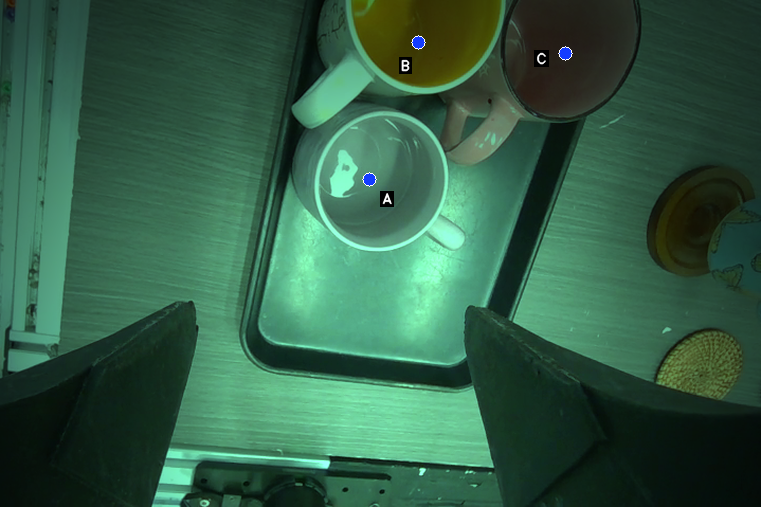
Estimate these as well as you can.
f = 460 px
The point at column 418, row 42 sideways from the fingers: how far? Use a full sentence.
In the left-right direction, the point at column 418, row 42 is displaced from the claw by 65 mm right.
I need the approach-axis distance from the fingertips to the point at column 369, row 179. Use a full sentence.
Measured along the approach axis, the fingertips are short of the point at column 369, row 179 by 211 mm.
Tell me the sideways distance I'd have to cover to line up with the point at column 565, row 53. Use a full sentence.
The lateral move that lines the hand up with the point at column 565, row 53 is 160 mm right.
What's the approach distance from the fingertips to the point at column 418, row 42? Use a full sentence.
In the gripper's forward direction, the gap from the tips to the point at column 418, row 42 measures 262 mm.
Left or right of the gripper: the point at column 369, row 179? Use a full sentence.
From the hand's current position, the point at column 369, row 179 is to the right.
